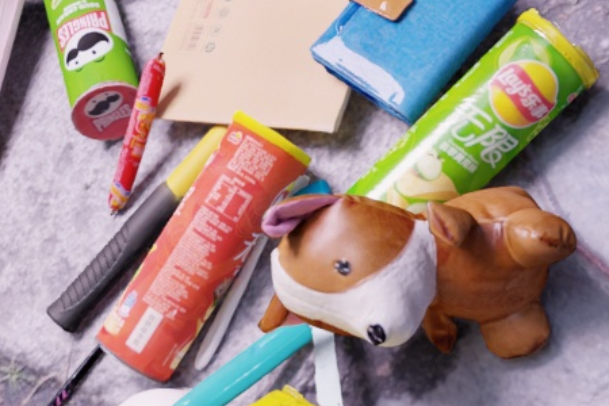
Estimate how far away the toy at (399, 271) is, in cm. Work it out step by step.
Edge pixels: (264, 231), (578, 243)
True size ≈ 20.8 cm
Apparent size = √((578 - 264)² + (243 - 231)²) = 314 px
Focal length ≈ 1240 px
Distance from the camera = focal length × true size / apparent size = 1240 × 20.8 / 314 = 82.1 cm
